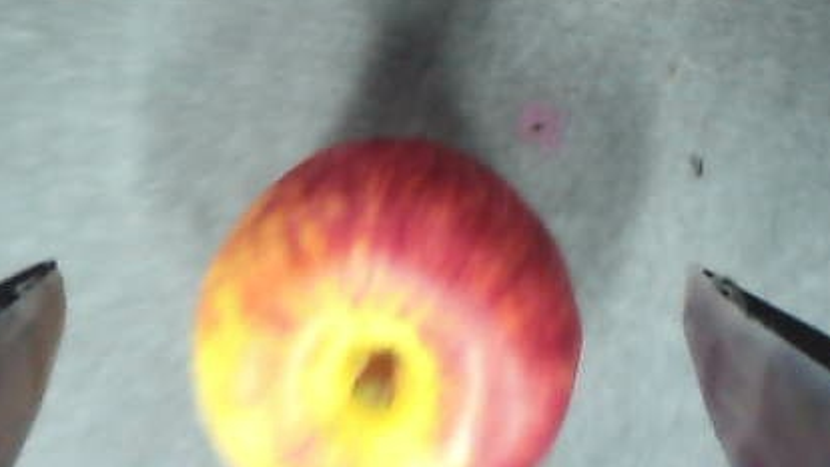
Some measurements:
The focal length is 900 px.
Tell the distance of the fingers tips to the apple at (383, 337). (Unit: millimeters) Number only. -> 24
